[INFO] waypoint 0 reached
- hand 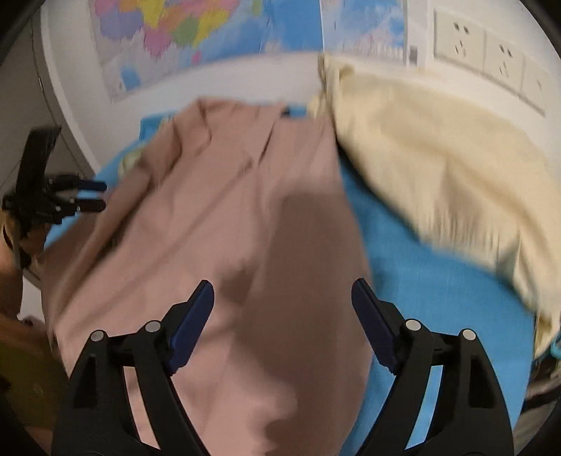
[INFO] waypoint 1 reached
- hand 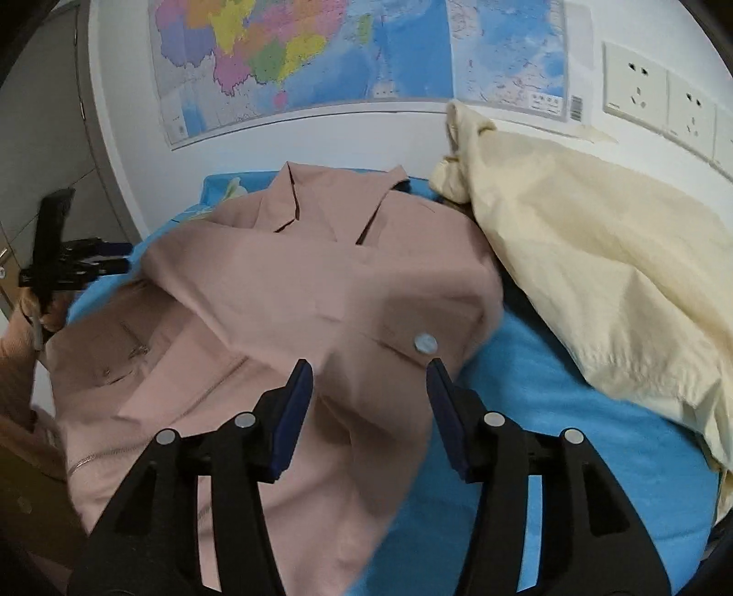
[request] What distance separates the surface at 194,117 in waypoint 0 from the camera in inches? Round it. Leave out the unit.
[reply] 13
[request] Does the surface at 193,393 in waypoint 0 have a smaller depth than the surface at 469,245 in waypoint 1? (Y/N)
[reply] Y.
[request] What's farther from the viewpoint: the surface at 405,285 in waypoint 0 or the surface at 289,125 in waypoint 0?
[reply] surface at 289,125 in waypoint 0
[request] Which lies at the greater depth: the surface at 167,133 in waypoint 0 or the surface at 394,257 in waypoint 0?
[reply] surface at 167,133 in waypoint 0
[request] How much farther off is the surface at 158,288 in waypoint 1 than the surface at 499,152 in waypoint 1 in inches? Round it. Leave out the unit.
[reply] 2
